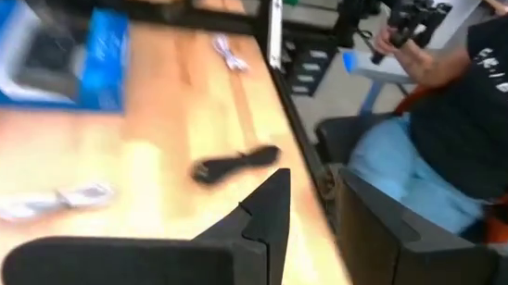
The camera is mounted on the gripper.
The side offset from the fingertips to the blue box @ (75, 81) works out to 0.31 m left.
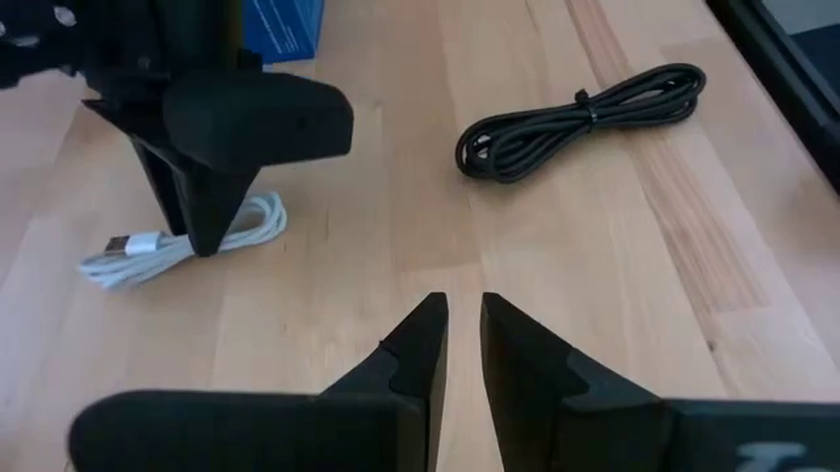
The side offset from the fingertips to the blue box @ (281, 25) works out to 0.11 m left.
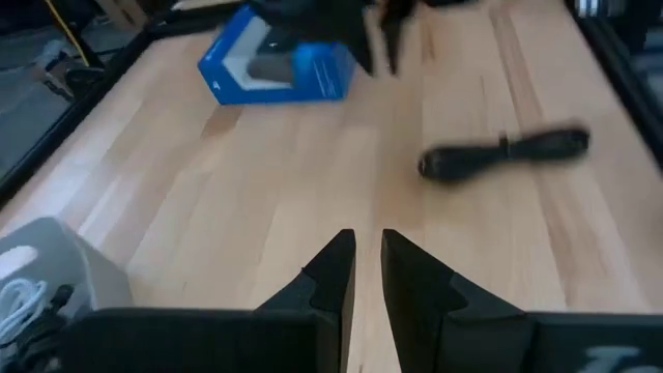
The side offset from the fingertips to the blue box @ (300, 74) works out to 0.05 m left.
